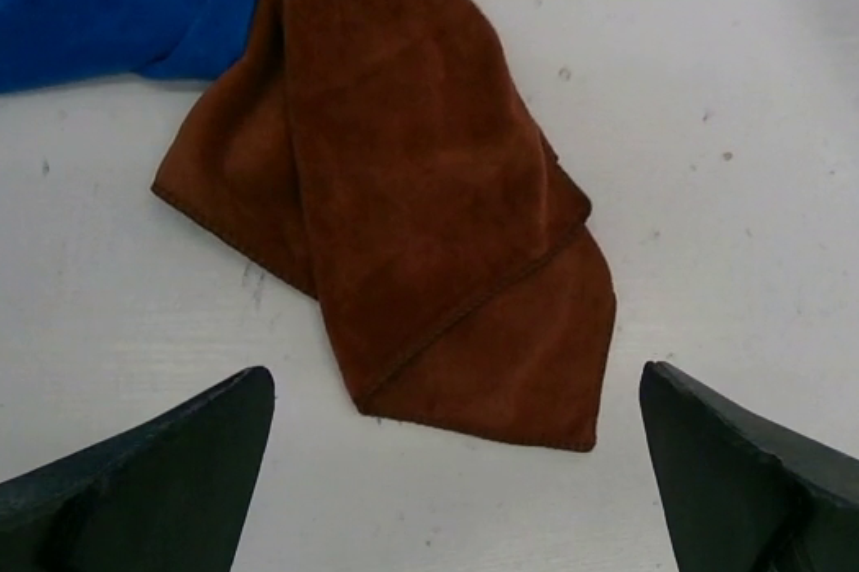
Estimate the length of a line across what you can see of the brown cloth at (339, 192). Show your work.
Physical size ≈ 15.5 cm
Edges: (222, 239), (530, 118)
Size in pixels = sqrt((530 - 222)^2 + (239 - 118)^2) = 331 px
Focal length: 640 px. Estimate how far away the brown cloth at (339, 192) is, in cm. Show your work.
Depth = focal length * physical size / size in pixels = 640 * 15.5 / 331 = 30.0 cm
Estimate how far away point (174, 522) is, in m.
0.098
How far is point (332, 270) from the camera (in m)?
0.303
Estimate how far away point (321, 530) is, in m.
0.297
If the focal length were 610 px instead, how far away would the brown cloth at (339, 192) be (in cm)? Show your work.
Depth = focal length * physical size / size in pixels = 610 * 15.5 / 331 = 28.6 cm
